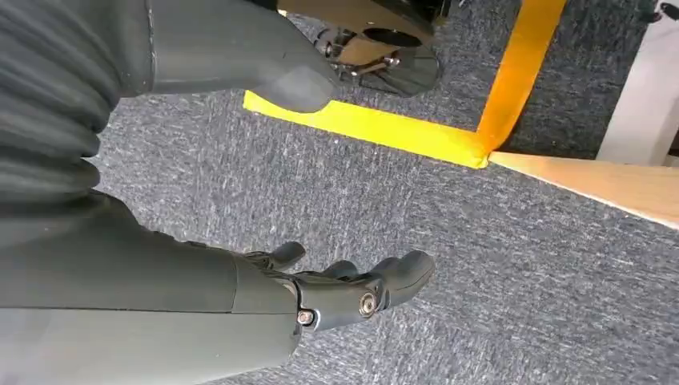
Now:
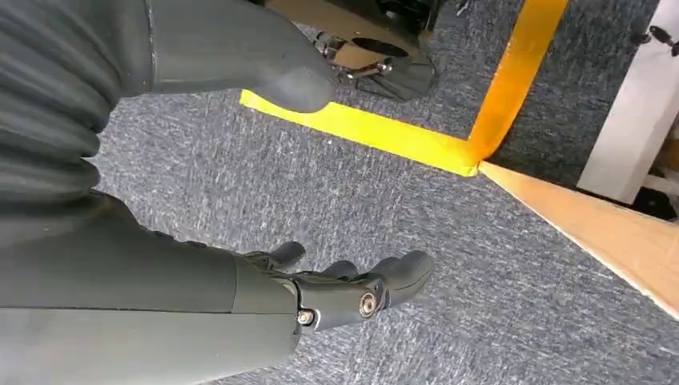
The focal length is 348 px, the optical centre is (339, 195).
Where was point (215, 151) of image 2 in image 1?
[221, 157]
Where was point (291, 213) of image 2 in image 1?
[300, 216]
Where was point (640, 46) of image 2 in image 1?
[649, 25]
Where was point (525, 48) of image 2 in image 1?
[530, 35]
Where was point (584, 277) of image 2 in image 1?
[603, 265]
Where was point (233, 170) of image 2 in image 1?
[240, 175]
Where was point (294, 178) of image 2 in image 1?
[301, 180]
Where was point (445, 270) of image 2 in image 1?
[460, 265]
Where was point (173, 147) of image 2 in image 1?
[178, 155]
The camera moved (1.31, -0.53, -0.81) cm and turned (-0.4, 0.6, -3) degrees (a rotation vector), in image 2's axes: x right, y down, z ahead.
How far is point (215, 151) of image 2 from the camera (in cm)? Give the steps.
In image 1: (221, 157)
Lens distortion: small
Without the rotation = (221, 157) rotated by (0.4, -0.6, 3) degrees = (219, 148)
Disparity in x = 219 - 215 = 4 px, too small to triangulate
Estimated depth ≈ 86.6 cm
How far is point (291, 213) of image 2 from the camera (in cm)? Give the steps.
In image 1: (300, 216)
Lens distortion: small
Without the rotation = (300, 216) rotated by (0.4, -0.6, 3) degrees = (295, 211)
Disparity in x = 295 - 291 = 4 px, too small to triangulate
Estimated depth ≈ 82.5 cm
